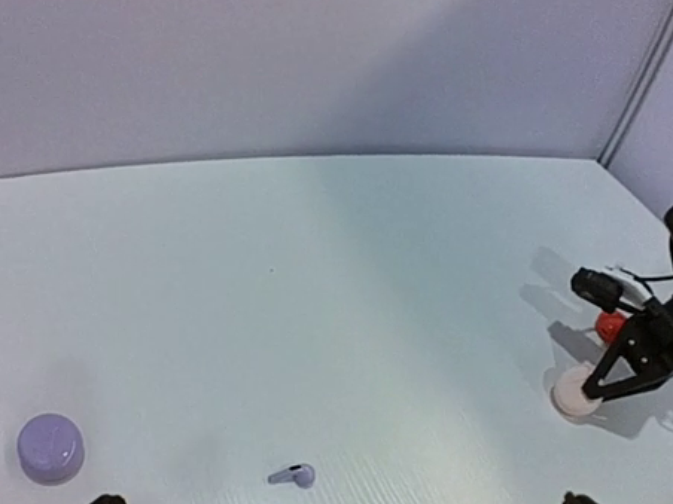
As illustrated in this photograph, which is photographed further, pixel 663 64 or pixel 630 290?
pixel 663 64

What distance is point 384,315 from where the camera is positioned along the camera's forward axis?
19.02 inches

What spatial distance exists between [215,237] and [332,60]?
0.27m

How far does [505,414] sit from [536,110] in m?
0.58

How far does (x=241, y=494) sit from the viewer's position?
0.32 metres

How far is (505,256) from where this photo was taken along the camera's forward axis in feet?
1.98

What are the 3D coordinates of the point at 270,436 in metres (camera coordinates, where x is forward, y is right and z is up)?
(0.362, -0.050, -0.138)

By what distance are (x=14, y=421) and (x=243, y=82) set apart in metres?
0.43

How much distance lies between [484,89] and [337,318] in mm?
464

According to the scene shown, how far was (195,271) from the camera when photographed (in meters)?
0.47

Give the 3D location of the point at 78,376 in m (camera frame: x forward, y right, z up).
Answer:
(0.357, -0.204, -0.097)

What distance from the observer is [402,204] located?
635mm

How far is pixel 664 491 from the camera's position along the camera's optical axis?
1.254 feet

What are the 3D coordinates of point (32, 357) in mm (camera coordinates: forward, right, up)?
(357, -249, -84)

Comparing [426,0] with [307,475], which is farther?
[426,0]

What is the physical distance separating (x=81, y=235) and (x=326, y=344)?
27.1 cm

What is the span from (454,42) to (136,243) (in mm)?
485

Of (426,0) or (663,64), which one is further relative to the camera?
(663,64)

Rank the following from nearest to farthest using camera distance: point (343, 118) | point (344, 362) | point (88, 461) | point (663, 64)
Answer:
point (88, 461), point (344, 362), point (343, 118), point (663, 64)

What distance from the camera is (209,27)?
50.4cm

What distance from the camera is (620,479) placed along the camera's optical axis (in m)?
0.39

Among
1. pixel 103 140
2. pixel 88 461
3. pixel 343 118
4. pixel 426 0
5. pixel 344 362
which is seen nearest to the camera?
pixel 88 461

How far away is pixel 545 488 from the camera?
0.37 meters
